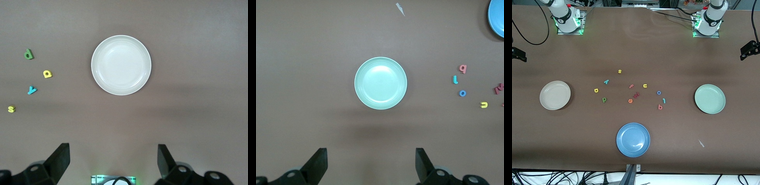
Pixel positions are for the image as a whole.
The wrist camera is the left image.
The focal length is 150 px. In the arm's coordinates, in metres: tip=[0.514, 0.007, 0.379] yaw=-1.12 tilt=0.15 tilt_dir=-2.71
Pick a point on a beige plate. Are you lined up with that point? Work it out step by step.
Beige plate: at (121, 64)
Where the gripper would land: (120, 82)
Gap right in the picture ≈ 0.003 m
Gap up in the picture ≈ 0.061 m
Picture right, in the arm's axes = (cos(yaw), sin(yaw)) = (cos(-1.12), sin(-1.12)) = (0.436, -0.900)
Picture up, in the arm's axes = (-sin(yaw), cos(yaw)) = (0.900, 0.436)
Move = gap right × picture right + gap up × picture up = 0.003 × (0.436, -0.900) + 0.061 × (0.900, 0.436) = (0.056, 0.024) m
New position = tip + move = (0.514, 0.007) + (0.056, 0.024) = (0.570, 0.031) m
Distance to move = √(0.056² + 0.024²) = 0.061 m
Lined up (within 0.02 m)? 0.061 ≥ 0.02, so no
